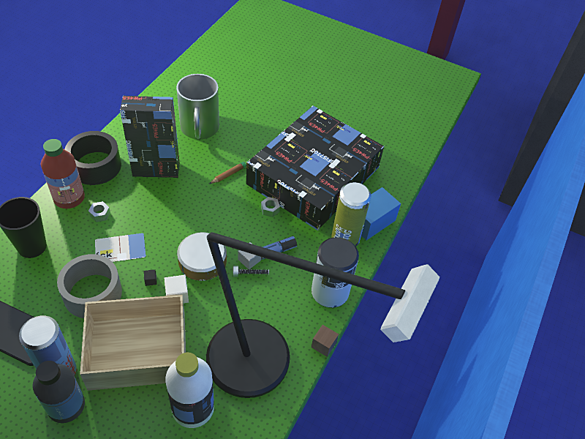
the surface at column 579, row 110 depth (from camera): 1164 millimeters
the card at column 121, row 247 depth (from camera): 1143 millimeters
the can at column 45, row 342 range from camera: 878 millimeters
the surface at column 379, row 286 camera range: 702 millimeters
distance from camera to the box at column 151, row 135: 1161 millimeters
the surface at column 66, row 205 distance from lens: 1181 millimeters
